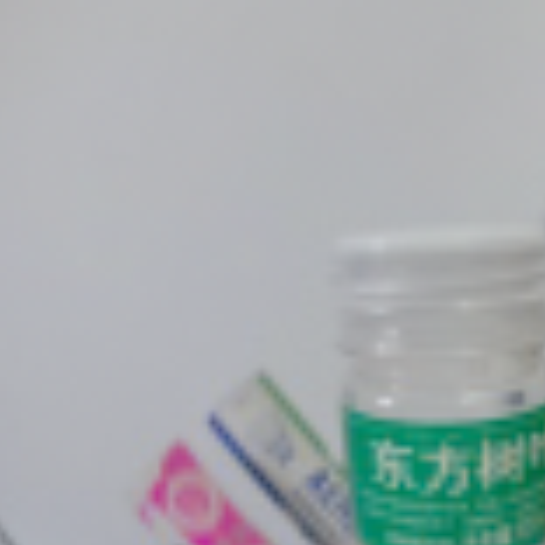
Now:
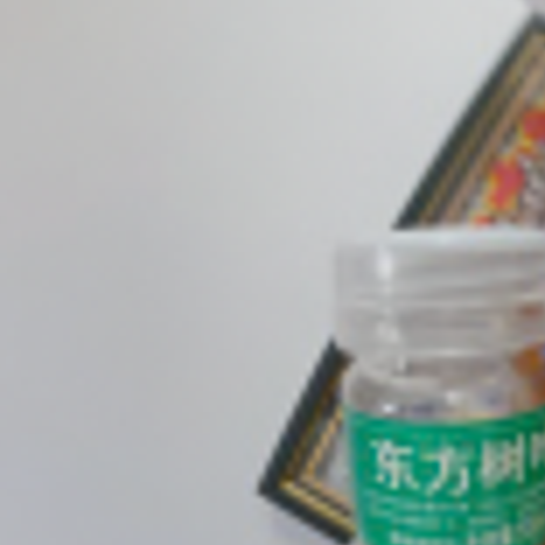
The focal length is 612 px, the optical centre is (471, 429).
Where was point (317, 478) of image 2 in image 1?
out of view
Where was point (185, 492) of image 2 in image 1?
[446, 182]
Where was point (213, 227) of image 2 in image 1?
out of view
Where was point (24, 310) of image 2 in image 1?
out of view
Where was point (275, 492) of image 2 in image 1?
out of view
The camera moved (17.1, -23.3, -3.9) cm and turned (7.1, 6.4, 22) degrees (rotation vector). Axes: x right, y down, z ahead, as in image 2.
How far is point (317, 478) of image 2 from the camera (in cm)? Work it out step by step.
Same point in image 1: out of view, so can't triangulate
Depth ≈ 65.0 cm
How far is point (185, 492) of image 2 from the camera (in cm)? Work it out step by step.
Same point in image 1: (446, 182)
Lens distortion: too large to triangulate
Depth ≈ 70.3 cm
